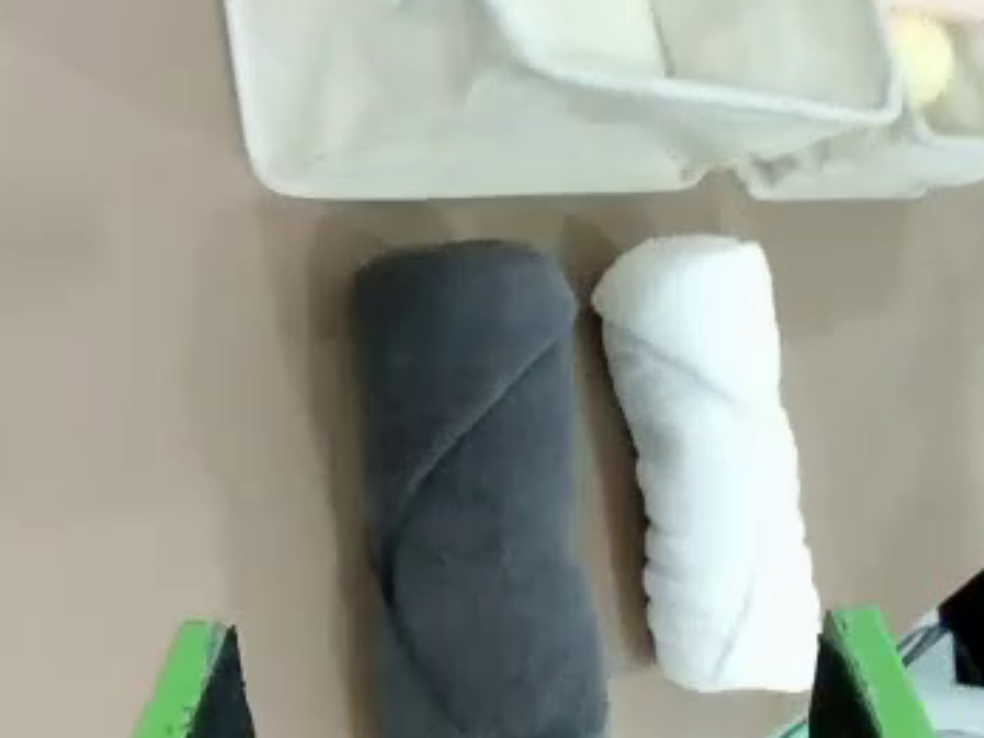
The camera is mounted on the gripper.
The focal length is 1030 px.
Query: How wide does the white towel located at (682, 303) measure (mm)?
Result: 71 millimeters
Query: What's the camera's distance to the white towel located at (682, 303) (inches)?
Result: 17.2 inches
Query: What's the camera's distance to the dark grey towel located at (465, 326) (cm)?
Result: 35.1 centimeters
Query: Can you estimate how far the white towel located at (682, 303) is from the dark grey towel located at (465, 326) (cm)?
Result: 12.3 centimeters
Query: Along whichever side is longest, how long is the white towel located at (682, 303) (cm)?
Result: 20.5 centimeters
